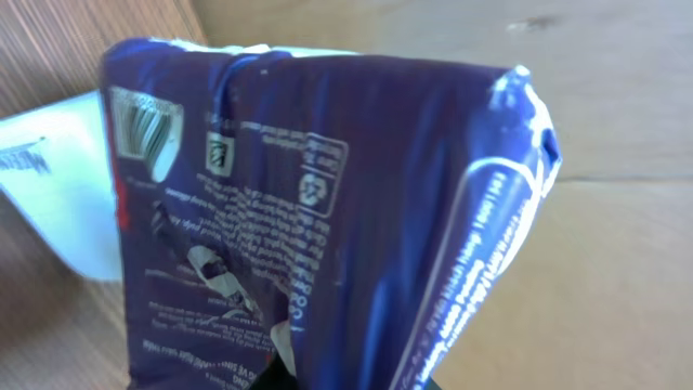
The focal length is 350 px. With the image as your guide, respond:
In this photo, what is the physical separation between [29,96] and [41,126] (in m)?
0.060

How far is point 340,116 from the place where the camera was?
0.222ft

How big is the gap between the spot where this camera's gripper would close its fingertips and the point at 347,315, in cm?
3.1

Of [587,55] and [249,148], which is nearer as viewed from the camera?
[249,148]

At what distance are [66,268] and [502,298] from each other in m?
0.304

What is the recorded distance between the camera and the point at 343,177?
0.067 m

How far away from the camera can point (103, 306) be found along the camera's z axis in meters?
0.200

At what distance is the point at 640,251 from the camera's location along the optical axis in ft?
0.759

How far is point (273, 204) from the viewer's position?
0.255 ft

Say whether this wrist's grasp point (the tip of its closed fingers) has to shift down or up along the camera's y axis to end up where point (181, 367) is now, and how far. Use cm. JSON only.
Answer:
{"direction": "down", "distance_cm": 2.6}

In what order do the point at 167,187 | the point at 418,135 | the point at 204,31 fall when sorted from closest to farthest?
the point at 418,135
the point at 167,187
the point at 204,31

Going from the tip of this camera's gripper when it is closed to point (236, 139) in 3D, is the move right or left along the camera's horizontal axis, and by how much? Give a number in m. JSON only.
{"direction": "left", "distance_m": 0.025}

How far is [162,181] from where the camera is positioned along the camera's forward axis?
95mm

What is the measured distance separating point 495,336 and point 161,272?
0.983ft

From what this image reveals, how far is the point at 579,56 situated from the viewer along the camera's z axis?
0.196 meters

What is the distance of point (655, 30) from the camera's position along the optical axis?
0.179 metres

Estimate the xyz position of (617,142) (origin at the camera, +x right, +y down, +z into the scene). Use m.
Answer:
(0.165, -0.030, 0.208)

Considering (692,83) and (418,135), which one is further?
(692,83)

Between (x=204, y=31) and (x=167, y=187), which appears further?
(x=204, y=31)

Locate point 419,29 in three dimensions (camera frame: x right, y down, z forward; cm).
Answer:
(4.9, -10.4, 22.2)

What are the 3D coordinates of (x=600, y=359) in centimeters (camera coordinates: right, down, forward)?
(20.8, 13.4, 28.1)

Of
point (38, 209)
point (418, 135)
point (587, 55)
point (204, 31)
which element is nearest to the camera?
point (418, 135)

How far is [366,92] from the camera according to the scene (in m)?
0.066

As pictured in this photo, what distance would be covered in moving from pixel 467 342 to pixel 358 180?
321 mm

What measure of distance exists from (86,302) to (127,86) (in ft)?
0.518

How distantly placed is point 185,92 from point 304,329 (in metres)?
0.064

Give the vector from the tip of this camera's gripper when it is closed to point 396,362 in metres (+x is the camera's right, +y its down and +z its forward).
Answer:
(0.010, -0.005, -0.034)
